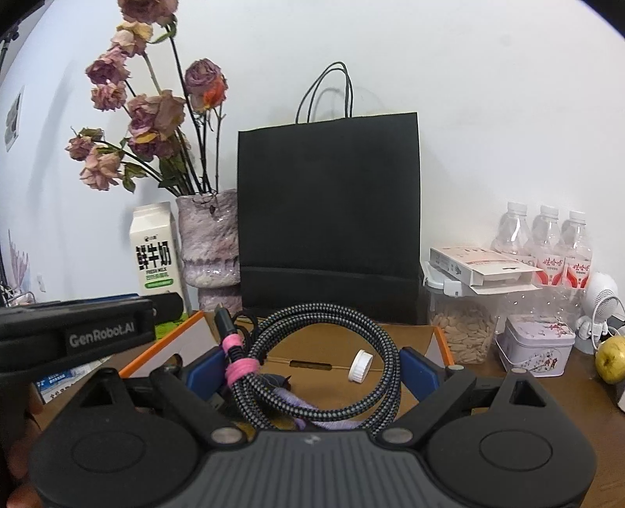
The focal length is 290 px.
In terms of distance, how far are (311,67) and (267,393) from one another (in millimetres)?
493

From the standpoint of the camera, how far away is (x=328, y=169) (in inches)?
13.37

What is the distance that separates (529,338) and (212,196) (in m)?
0.473

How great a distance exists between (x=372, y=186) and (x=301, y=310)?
0.743 feet

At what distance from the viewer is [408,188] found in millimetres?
306

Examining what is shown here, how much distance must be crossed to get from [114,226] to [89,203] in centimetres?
15.7

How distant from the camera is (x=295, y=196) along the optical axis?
36.5cm

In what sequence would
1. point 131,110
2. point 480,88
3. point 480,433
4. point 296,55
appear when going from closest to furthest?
1. point 480,433
2. point 131,110
3. point 480,88
4. point 296,55

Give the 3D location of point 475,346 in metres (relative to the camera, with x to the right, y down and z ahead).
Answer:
(0.220, 0.088, 0.344)

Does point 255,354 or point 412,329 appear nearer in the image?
point 255,354

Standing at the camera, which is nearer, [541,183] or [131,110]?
[131,110]

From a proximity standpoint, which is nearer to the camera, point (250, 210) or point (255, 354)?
point (255, 354)

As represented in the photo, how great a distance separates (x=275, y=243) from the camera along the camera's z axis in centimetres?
39.3

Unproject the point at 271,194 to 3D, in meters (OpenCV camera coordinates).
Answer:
(-0.057, -0.117, 0.374)

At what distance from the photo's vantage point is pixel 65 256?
0.784m

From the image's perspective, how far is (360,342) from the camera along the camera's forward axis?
1.171ft

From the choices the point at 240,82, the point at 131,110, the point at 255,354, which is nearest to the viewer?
the point at 255,354

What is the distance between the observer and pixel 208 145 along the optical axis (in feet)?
1.614

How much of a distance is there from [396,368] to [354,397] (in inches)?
8.54

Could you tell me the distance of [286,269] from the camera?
398 millimetres

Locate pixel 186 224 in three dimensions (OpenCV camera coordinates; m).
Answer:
(-0.195, -0.086, 0.407)

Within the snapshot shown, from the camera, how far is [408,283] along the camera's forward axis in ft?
1.118

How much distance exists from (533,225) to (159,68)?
815 millimetres
